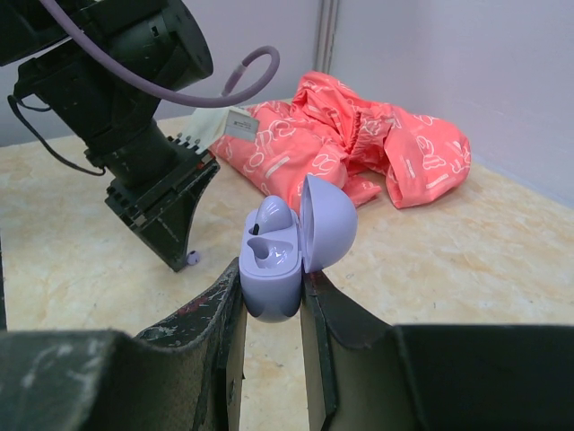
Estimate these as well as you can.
Measured in real life, the narrower of the pale purple earbud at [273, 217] and the lid is the pale purple earbud.
Seen from the camera, the offset of the lid at [327, 211] from the lilac charging case at [273, 258] is 1.7 cm to the right, 1.5 cm up and 0.7 cm back.
Measured along the camera's axes, the move that sends the pale purple earbud at [273, 217] to where the lid at [327, 211] is comes to 1.7 cm to the right, 0.2 cm up and 1.7 cm back.
